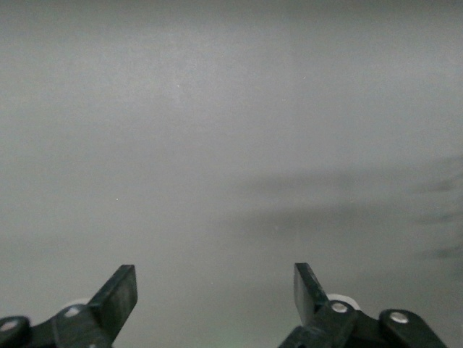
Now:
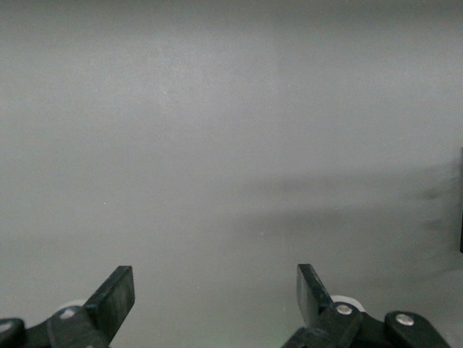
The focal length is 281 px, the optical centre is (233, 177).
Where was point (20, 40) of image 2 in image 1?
[30, 34]
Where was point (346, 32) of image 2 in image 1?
[362, 23]
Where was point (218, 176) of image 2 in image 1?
[233, 170]
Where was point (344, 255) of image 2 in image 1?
[359, 249]
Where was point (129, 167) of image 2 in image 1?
[142, 163]
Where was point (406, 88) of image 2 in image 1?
[422, 79]
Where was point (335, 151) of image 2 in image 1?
[350, 143]
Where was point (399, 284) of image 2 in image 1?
[414, 277]
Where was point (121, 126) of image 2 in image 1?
[133, 121]
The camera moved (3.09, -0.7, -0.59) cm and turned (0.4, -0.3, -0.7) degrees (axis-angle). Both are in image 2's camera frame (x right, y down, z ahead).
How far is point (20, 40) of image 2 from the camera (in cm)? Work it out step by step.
Match in image 1: (30, 34)
Lens distortion: small
With the camera's turn undone = (30, 34) rotated by (-0.4, 0.3, 0.7) degrees = (35, 35)
Shift in x = 35 - 20 = 15 px
Pixels from centre = 35 - 233 = -198 px
Depth = (focal length · move right - pixels from centre · move ahead) / shift = (281 · 3.09 - (-198) · (-0.59)) / 15 = (868.29 - 116.82) / 15 = 751.47 / 15 = 50.1 cm
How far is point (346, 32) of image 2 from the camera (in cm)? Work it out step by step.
Match in image 1: (362, 23)
Lens distortion: small
With the camera's turn undone = (362, 23) rotated by (-0.4, 0.3, 0.7) degrees = (365, 27)
Shift in x = 365 - 346 = 19 px
Pixels from centre = 365 - 233 = 132 px
Depth = (focal length · move right - pixels from centre · move ahead) / shift = (281 · 3.09 - 132 · (-0.59)) / 19 = (868.29 - (-77.88)) / 19 = 946.17 / 19 = 49.8 cm
